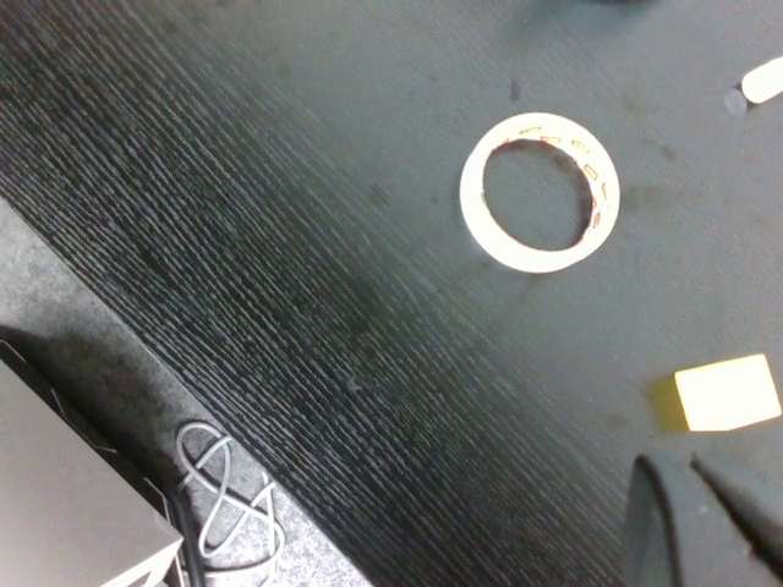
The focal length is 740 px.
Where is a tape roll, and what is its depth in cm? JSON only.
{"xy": [551, 129], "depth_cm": 46.3}
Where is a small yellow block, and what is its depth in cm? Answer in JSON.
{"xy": [729, 394], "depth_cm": 43.4}
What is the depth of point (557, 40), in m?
0.493
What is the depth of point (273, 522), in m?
1.163
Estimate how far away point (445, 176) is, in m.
0.459
